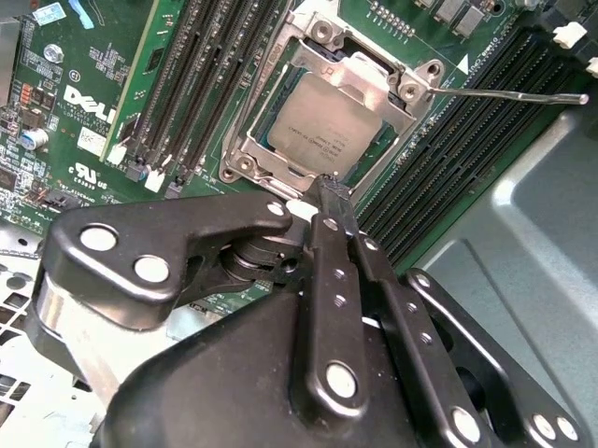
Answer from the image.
Input: Is it the thin metal lever rod or the small square silver-grey cpu that's closer to the camera?
Output: the thin metal lever rod
Input: Would you say the small square silver-grey cpu is wider than 3 cm?
Output: yep
Input: Estimate the camera's range to the thin silvery frame-shaped cpu cover.
Output: 17 cm
